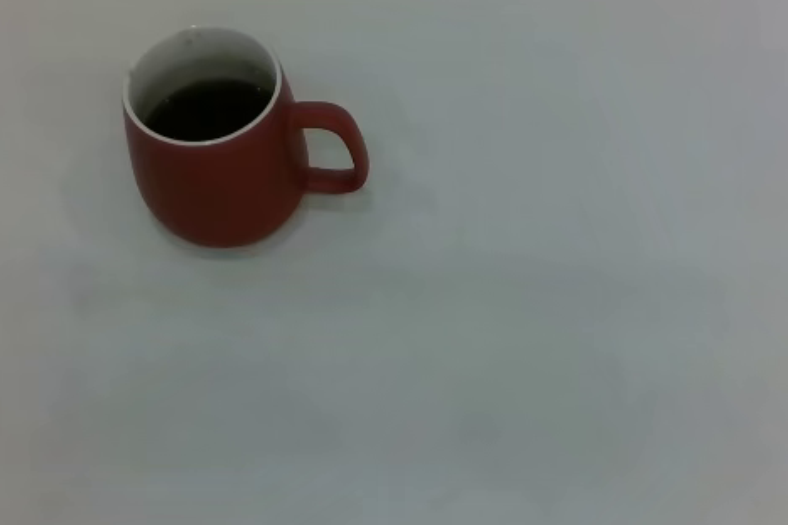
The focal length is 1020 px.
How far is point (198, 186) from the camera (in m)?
0.525
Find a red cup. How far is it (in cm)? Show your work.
Location: (221, 193)
Endpoints: (182, 32), (282, 223)
Apparent span = sqrt((282 - 182)^2 + (223 - 32)^2) = 216 px
Actual span ≈ 11.4 cm
Distance = focal length * actual span / apparent span = 1020 * 11.4 / 216 = 53.8 cm
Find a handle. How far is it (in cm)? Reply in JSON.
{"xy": [307, 113], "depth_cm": 53.9}
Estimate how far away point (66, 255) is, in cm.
57.8
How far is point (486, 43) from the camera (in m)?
0.648
